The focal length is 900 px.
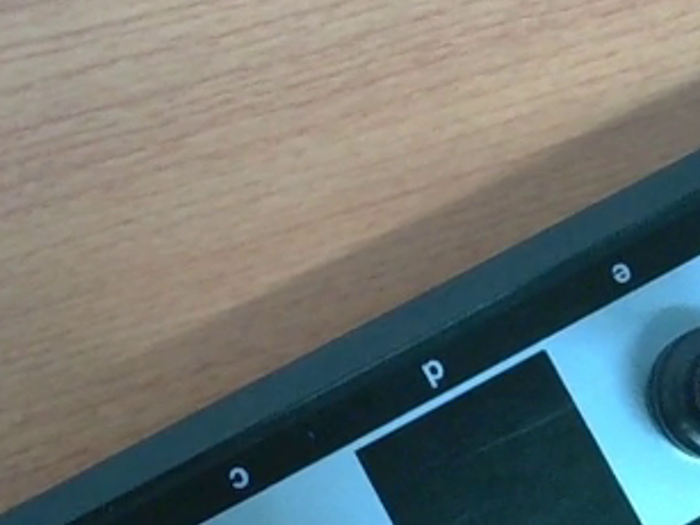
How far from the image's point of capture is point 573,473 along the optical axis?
126 millimetres

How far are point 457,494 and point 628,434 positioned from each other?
0.026 metres

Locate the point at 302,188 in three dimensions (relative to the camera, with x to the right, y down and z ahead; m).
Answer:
(-0.008, -0.012, 0.150)

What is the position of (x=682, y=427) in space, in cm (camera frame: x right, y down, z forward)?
(4.6, 2.3, 12.4)

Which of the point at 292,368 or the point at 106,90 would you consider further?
the point at 106,90

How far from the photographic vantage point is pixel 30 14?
152 mm

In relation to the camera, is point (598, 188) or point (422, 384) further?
point (598, 188)

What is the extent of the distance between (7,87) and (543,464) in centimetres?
10.5

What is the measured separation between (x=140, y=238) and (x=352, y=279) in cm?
3.5

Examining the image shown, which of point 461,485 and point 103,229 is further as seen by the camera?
point 103,229

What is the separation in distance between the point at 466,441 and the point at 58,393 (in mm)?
65

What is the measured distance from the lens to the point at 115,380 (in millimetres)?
140

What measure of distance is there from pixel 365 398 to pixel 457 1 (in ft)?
0.243

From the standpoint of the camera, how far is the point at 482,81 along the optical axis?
15.6 cm

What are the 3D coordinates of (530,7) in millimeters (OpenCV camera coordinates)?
(31, -44, 160)

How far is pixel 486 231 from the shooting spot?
151 millimetres

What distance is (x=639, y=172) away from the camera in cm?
15.5

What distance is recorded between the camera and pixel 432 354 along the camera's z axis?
0.128m

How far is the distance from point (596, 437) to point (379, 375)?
32 mm

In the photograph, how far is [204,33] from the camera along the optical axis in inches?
6.07

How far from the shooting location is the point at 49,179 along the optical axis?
147 mm
